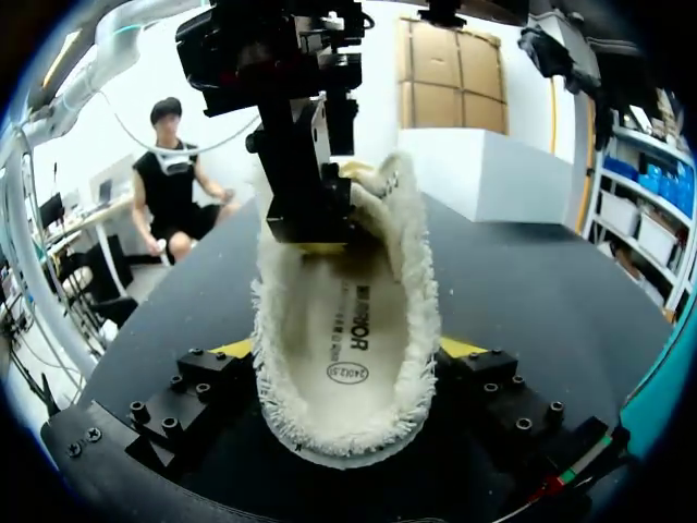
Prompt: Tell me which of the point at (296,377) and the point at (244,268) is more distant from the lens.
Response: the point at (244,268)

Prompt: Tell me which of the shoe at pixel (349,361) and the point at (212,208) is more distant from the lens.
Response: the point at (212,208)

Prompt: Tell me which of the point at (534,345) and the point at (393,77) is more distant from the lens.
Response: the point at (393,77)

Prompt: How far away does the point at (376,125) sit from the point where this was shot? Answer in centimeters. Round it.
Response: 128cm

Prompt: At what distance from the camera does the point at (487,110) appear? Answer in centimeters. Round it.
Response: 110cm

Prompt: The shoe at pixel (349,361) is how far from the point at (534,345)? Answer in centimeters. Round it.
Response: 13cm

